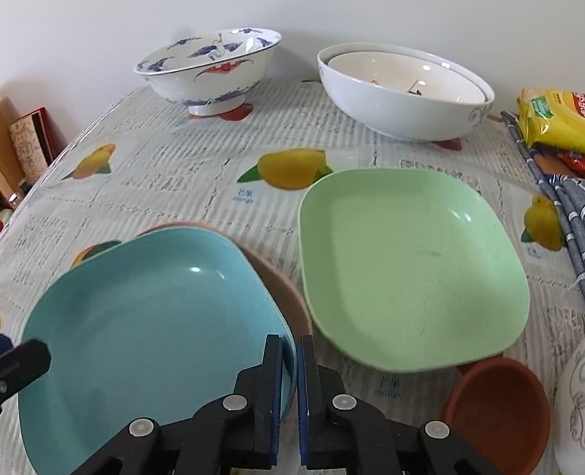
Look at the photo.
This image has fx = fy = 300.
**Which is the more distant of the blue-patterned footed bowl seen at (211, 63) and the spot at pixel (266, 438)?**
the blue-patterned footed bowl seen at (211, 63)

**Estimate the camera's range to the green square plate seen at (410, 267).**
~0.188 m

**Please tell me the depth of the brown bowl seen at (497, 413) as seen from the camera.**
~0.111 m

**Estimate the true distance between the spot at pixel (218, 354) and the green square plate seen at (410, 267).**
~0.132 m

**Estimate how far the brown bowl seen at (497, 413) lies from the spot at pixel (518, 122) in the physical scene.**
~0.371 m

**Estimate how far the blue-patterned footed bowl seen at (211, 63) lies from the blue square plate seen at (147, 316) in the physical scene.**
~0.232 m

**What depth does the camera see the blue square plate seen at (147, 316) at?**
~0.155 m

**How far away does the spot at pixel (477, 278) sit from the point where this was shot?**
~0.180 m

